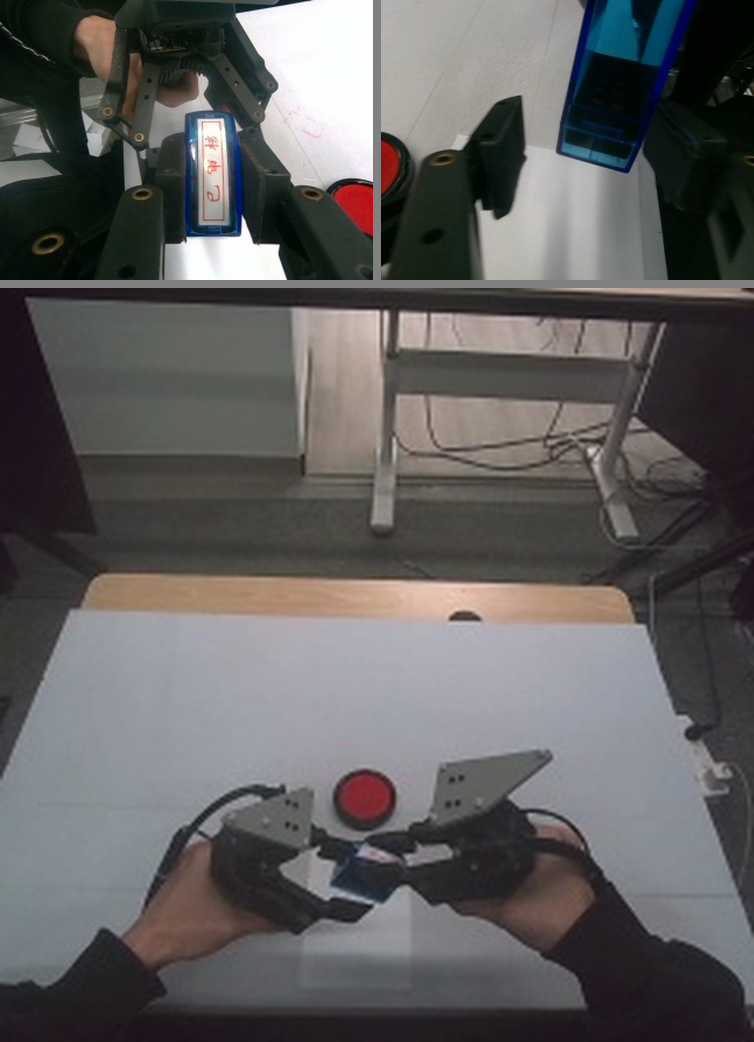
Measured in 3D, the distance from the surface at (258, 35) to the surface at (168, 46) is 0.318 m.
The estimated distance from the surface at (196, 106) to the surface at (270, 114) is 0.095 m.
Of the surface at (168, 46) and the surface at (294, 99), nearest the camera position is the surface at (168, 46).
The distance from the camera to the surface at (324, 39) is 0.405 m.
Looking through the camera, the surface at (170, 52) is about 0.162 m away.
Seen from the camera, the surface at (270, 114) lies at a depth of 0.316 m.
